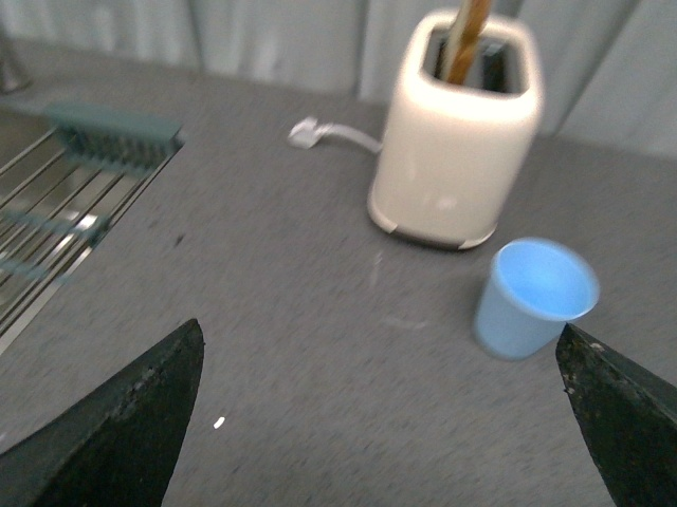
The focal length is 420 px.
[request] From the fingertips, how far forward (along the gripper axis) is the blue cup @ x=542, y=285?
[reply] I'd say 23 centimeters.
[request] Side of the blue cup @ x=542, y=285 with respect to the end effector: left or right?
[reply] right
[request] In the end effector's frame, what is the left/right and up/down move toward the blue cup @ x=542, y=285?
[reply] Move 17 centimeters to the right and 14 centimeters down.
